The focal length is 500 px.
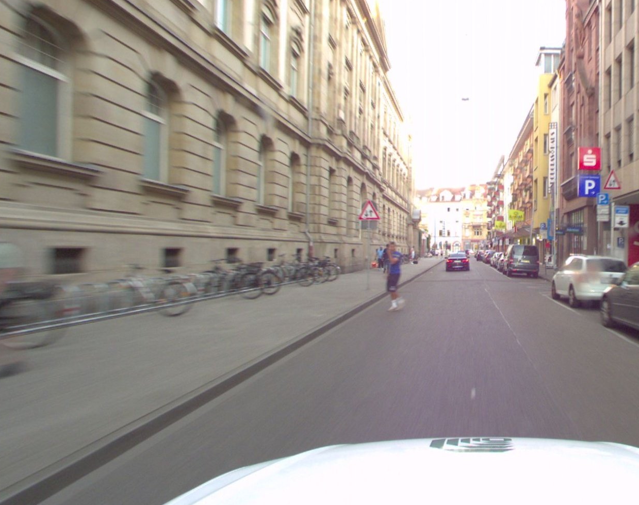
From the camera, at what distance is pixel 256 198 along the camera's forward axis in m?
19.9

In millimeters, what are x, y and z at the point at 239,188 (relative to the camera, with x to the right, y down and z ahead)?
(-2469, -2159, 18511)

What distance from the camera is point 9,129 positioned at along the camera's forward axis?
10.1 m

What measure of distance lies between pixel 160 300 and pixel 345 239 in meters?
18.3

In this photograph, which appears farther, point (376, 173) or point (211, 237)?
point (376, 173)

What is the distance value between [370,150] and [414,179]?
3940 cm

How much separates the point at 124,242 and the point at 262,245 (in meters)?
7.58

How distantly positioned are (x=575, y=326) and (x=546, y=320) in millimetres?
949

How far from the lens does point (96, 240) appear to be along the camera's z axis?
11649 millimetres

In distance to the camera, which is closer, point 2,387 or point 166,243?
point 2,387

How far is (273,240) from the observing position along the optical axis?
68.3 feet

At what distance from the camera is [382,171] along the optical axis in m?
48.2

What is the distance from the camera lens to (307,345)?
856 centimetres

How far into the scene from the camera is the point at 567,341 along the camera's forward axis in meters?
7.57

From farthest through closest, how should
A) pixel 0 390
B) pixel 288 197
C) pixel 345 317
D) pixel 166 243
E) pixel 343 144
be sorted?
pixel 343 144 > pixel 288 197 > pixel 166 243 > pixel 345 317 > pixel 0 390

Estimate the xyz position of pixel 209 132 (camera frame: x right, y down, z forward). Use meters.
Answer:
(-3.23, -3.81, 17.71)

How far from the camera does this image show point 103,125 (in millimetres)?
12276

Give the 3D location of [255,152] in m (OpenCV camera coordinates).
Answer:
(-2.07, -3.61, 19.73)

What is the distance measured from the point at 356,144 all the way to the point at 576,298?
21570 mm

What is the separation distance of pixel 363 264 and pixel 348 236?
12.2 ft

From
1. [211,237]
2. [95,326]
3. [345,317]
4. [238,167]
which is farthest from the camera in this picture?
[238,167]

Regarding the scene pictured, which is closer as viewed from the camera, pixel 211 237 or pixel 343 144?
pixel 211 237

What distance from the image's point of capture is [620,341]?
7.36m
